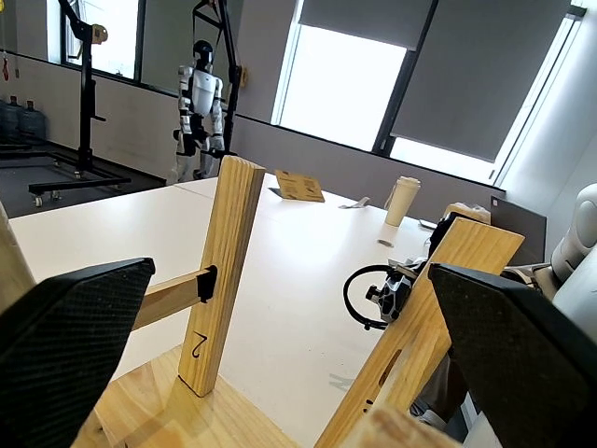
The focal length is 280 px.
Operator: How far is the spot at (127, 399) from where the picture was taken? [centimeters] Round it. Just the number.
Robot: 23
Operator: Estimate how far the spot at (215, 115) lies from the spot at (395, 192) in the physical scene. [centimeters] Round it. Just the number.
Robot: 151
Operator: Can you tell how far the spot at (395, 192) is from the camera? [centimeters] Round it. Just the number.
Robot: 105
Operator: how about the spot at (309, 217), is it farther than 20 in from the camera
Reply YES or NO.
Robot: YES
